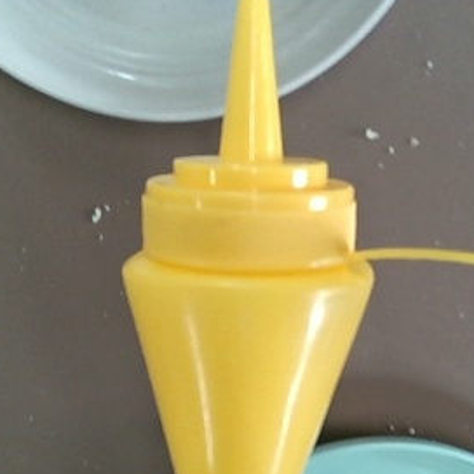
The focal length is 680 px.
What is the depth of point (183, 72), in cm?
25.2
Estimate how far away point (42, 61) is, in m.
0.243
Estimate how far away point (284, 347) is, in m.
0.113
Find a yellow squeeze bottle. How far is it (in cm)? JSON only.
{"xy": [246, 283], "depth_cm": 10.9}
